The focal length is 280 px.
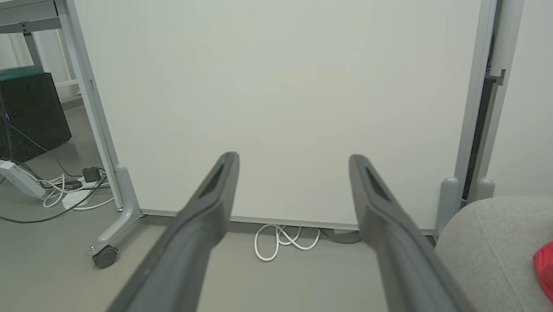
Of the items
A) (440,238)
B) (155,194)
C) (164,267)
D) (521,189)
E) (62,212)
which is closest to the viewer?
(164,267)

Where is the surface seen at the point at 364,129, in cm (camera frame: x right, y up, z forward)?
(21.2, 6.4, 66.8)

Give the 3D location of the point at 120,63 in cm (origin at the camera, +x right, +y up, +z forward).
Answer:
(-41.7, 24.5, 75.9)

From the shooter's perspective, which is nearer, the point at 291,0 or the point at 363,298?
the point at 291,0

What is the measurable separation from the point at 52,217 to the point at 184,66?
34.10 inches

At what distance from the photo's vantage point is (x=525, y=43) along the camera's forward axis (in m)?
0.508

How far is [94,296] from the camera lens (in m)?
0.749

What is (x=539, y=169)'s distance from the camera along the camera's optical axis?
0.600m

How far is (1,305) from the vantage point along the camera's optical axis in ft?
2.421

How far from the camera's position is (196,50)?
27.16 inches

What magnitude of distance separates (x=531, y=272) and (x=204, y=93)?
0.711 metres

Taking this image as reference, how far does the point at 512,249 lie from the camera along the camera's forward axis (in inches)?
12.20

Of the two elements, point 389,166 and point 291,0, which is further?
point 389,166

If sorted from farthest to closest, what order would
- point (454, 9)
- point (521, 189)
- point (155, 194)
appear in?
point (155, 194)
point (521, 189)
point (454, 9)

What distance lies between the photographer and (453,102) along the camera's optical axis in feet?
1.939

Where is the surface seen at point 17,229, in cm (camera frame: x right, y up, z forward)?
(-94.8, -27.0, 105.1)

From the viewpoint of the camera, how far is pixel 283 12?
60.4cm

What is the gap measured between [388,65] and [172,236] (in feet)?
2.060

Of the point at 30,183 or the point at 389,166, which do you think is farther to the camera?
the point at 30,183

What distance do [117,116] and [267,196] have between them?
49.4 cm

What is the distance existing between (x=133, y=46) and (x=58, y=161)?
4.476 ft

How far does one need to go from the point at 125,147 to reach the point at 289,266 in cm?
60.3

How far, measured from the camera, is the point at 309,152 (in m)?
0.729
